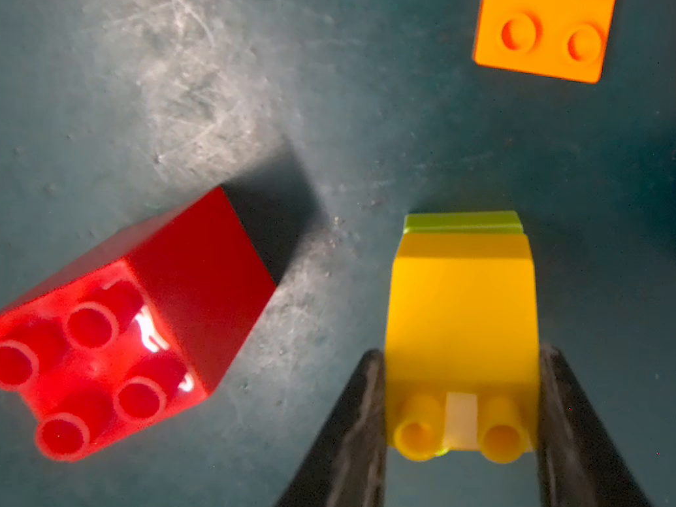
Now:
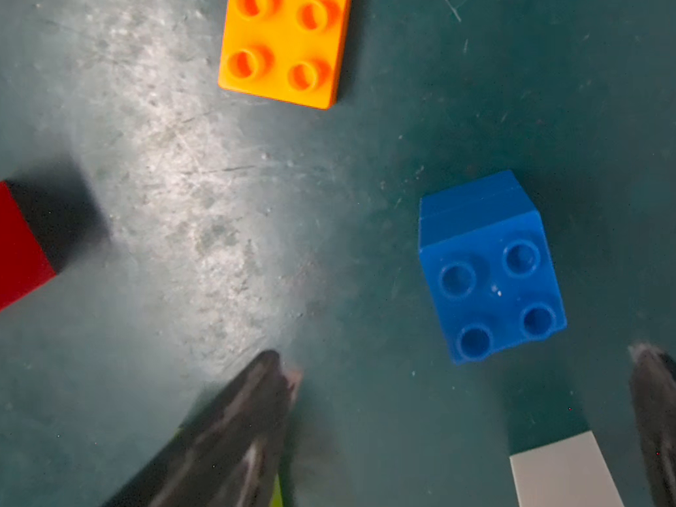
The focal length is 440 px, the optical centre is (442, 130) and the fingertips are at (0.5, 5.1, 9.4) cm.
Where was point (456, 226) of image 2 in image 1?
out of view
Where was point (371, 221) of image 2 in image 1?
[618, 210]
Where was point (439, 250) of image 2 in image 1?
out of view
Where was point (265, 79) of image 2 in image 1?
[536, 51]
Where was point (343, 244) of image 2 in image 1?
[587, 238]
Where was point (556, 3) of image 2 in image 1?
out of view
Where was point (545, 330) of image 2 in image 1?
out of view
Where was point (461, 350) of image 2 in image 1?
out of view
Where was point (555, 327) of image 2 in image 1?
out of view
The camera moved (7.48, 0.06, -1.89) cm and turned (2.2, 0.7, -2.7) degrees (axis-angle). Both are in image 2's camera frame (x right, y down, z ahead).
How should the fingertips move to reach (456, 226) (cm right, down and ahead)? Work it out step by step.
In image 1: out of view, so can't triangulate
Depth by eye: about 11.8 cm
Right of the camera: about 0.4 cm
Down from the camera: about 2.4 cm
From the fingertips = (right, down, depth) - fingertips = (0.4, 2.4, 11.8) - (0.5, 5.1, 9.4) = (-0.1, -2.7, 2.4) cm
Between the fingers? no
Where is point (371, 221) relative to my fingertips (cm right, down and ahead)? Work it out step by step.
In image 1: (618, 210)
Lens distortion: small
Without the rotation = (618, 210) rotated by (-2.2, -0.7, 2.7) degrees = (609, 235)
Disparity in x = 609 - 371 = 238 px
Pixels from centre = 609 - 442 = 167 px
Depth = (focal length * move right - pixels from centre * move ahead) / disparity = (440 * 7.48 - 167 * (-1.89)) / 238 = (3291.2 - (-315.63)) / 238 = 3606.83 / 238 = 15.2 cm
Right of the camera: about -2.5 cm
Down from the camera: about 2.9 cm
From the fingertips = (right, down, depth) - fingertips = (-2.5, 2.9, 15.2) - (0.5, 5.1, 9.4) = (-3.0, -2.2, 5.8) cm
Between the fingers? no
